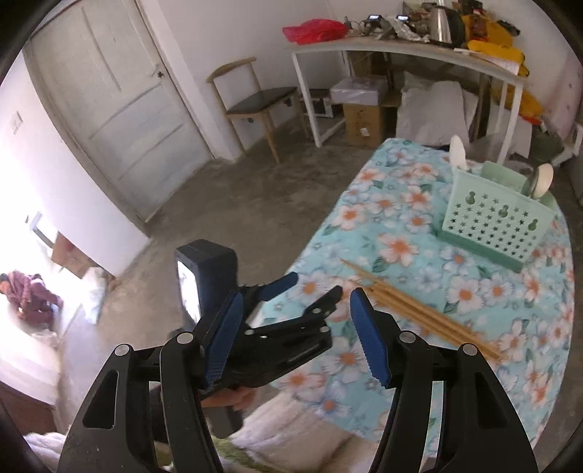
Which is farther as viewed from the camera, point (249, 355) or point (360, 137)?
point (360, 137)

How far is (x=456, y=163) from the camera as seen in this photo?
9.51 inches

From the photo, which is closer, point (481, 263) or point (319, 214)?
point (481, 263)

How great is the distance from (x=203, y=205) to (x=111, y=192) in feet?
2.206

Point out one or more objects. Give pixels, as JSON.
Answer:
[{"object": "panelled door", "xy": [113, 102]}]

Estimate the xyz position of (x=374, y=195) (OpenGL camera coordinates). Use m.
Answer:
(0.147, 0.084, -0.408)

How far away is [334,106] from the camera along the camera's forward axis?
1557 mm

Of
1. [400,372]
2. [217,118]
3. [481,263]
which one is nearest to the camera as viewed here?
[400,372]

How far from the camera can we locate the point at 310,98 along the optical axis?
1.144 metres

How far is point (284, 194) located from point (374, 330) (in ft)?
3.832

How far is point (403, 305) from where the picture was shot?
27.5 centimetres

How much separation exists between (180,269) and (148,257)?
53.53 inches

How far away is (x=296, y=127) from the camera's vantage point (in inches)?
65.33

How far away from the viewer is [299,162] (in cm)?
135.3

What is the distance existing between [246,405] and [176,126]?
173.9 centimetres

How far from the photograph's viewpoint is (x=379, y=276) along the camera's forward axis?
31.6 centimetres

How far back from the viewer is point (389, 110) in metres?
1.142

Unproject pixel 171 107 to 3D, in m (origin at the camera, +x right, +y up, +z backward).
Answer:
(-0.907, 0.944, -1.211)
